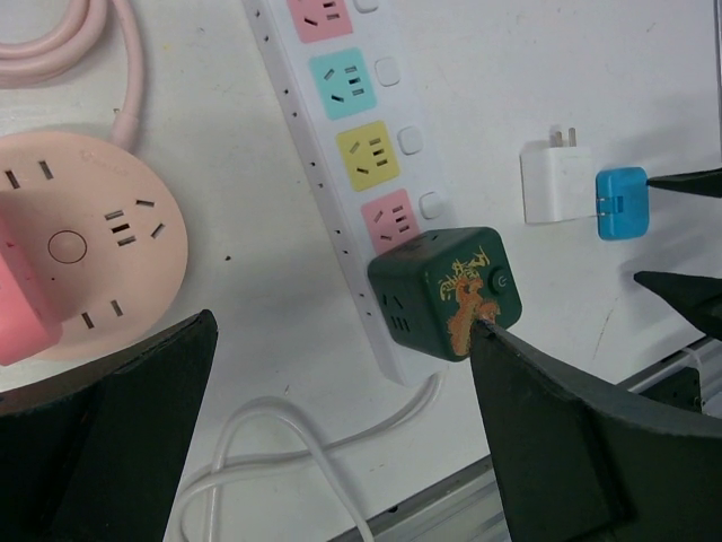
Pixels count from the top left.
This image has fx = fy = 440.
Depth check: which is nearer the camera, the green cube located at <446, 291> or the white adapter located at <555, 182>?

The green cube.

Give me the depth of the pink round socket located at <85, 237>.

0.194 m.

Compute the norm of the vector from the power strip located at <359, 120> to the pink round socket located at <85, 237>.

0.152 m.

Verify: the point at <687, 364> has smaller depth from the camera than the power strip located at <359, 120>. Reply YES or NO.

NO.

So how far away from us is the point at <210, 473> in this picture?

0.253 m.

